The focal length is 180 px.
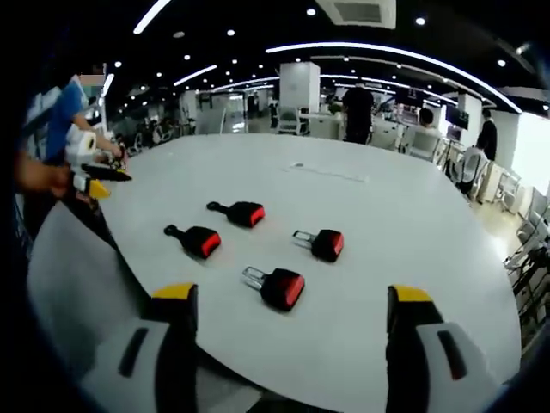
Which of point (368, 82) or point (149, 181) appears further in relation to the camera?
point (368, 82)

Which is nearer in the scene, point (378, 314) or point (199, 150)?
point (378, 314)

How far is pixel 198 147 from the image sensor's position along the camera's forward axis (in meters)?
1.103

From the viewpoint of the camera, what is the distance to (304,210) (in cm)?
41.9

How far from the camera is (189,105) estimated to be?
479.0 centimetres

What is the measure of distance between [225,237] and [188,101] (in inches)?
254.49

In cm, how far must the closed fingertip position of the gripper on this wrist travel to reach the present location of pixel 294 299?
10.7

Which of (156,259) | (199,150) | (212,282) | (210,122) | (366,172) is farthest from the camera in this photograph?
(210,122)

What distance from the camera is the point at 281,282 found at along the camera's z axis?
0.223m

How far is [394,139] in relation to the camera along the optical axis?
2354mm

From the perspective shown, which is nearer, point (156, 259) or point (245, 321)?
point (245, 321)

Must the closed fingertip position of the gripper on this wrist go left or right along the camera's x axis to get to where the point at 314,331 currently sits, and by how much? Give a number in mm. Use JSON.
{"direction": "right", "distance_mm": 34}

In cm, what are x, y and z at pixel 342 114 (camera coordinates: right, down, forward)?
(96.2, -153.8, 256.9)

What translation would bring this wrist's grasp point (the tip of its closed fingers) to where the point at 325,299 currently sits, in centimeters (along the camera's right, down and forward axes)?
(5.5, 6.5, 10.2)

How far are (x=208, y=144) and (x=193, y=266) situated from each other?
1.084m

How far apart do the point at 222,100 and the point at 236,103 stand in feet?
1.725

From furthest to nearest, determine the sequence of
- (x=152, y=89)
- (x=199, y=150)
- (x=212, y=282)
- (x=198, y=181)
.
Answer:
1. (x=152, y=89)
2. (x=199, y=150)
3. (x=198, y=181)
4. (x=212, y=282)

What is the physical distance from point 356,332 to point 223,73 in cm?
710.7

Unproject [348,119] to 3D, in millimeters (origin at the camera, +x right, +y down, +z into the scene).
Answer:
(1016, -1408, 2464)

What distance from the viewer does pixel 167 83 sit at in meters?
4.021

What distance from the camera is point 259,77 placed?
5149 millimetres

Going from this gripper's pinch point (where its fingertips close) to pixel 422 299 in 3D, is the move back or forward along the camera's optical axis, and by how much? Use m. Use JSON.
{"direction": "back", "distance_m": 0.054}

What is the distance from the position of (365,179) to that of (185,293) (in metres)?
0.628

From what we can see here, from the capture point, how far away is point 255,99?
5.287m

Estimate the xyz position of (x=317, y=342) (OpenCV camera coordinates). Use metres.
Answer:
(0.041, 0.161, 0.174)

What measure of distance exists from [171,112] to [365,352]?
6690 millimetres

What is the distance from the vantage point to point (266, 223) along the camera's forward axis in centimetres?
37.8
